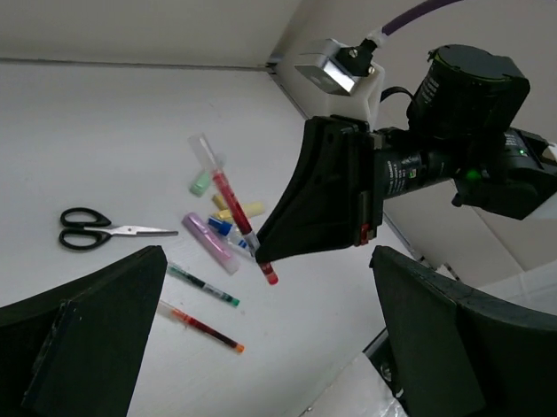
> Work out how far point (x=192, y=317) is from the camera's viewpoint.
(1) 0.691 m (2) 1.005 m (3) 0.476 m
(3) 0.476 m
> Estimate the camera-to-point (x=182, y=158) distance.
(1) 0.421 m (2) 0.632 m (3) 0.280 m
(2) 0.632 m
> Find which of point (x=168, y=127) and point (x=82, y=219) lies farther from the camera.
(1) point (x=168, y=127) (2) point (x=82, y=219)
(1) point (x=168, y=127)
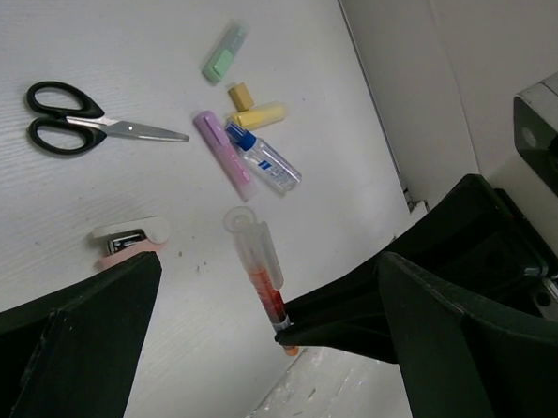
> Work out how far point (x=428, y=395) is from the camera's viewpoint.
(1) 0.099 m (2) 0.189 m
(1) 0.099 m
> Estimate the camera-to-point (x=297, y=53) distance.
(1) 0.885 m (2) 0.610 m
(2) 0.610 m
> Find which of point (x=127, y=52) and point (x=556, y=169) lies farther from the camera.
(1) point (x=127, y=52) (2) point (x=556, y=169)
(1) point (x=127, y=52)
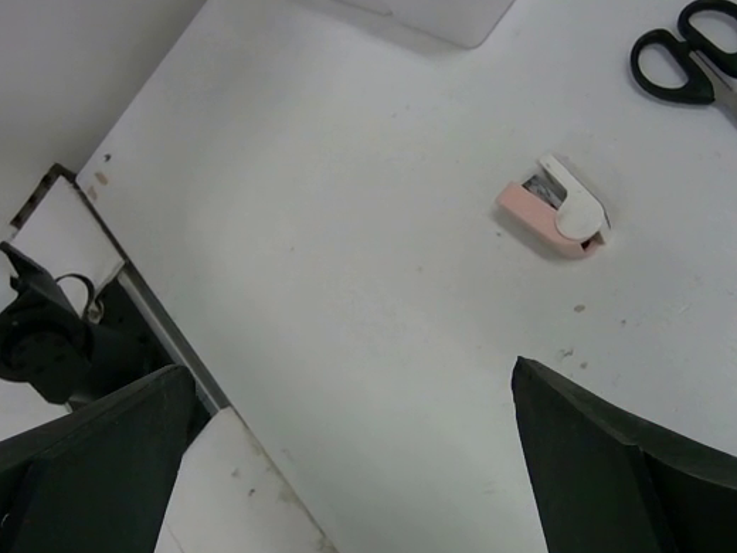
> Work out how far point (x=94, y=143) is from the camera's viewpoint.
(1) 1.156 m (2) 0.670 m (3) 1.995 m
(2) 0.670 m
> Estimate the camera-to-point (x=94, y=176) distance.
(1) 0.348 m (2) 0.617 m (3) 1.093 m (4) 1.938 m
(2) 0.617 m
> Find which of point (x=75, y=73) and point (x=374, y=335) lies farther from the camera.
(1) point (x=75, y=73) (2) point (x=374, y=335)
(1) point (x=75, y=73)
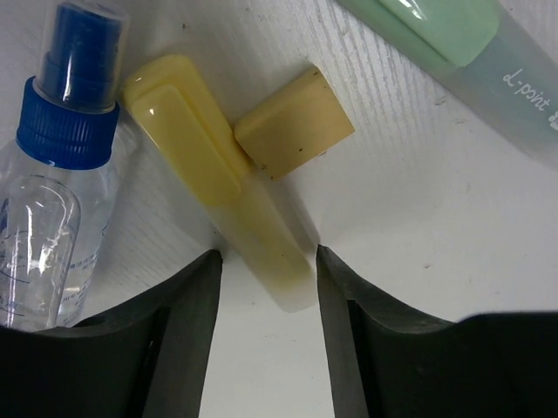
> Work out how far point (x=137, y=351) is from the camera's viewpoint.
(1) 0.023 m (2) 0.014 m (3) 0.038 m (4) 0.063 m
(4) 0.063 m
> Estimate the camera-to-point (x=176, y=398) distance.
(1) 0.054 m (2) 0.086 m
(2) 0.086 m
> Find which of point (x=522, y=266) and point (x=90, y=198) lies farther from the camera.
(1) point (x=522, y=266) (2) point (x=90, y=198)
(1) point (x=522, y=266)
